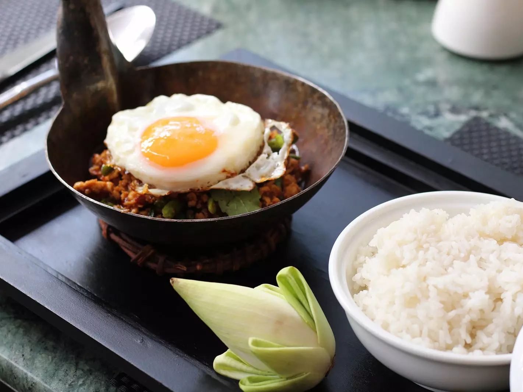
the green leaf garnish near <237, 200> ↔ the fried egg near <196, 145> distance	3.8cm
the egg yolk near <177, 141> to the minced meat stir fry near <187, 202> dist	3.4cm
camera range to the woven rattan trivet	49.1cm
